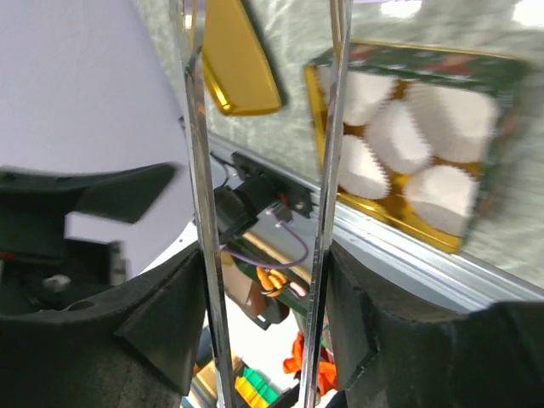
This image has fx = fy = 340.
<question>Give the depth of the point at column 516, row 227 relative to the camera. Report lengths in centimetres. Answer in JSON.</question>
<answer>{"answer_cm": 31.2}</answer>
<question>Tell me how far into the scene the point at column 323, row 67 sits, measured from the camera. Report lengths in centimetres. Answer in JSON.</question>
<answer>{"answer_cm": 29.8}</answer>
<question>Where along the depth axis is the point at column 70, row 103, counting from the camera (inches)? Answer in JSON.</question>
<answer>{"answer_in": 23.5}</answer>
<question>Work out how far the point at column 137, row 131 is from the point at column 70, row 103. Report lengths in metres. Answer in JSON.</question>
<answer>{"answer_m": 0.135}</answer>
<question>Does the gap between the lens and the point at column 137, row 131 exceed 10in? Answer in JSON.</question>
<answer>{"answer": true}</answer>
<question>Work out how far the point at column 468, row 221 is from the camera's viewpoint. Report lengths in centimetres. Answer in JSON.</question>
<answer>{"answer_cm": 29.6}</answer>
